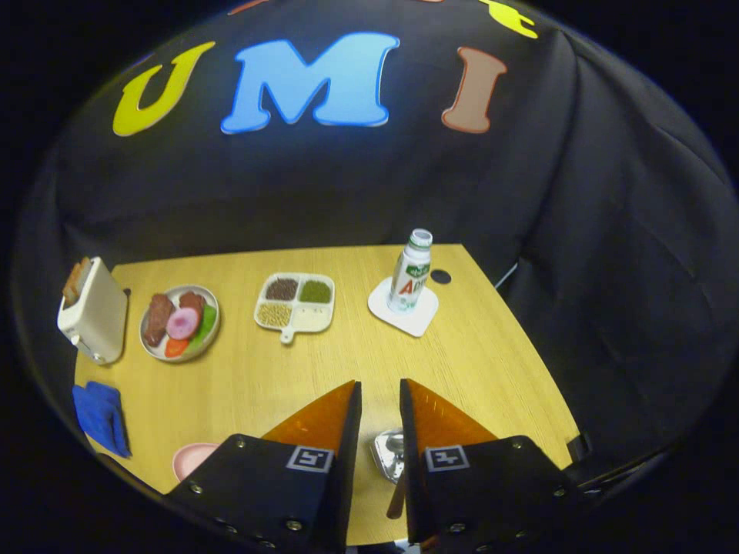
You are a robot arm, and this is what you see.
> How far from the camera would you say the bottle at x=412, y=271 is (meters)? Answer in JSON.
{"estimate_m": 0.428}
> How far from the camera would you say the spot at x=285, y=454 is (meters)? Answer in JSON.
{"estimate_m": 0.061}
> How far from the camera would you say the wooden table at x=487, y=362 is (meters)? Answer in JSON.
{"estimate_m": 0.435}
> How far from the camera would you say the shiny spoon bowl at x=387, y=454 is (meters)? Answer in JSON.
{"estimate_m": 0.252}
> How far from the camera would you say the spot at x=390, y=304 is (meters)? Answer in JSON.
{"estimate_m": 0.513}
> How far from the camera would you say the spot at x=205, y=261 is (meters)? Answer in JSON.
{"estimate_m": 0.590}
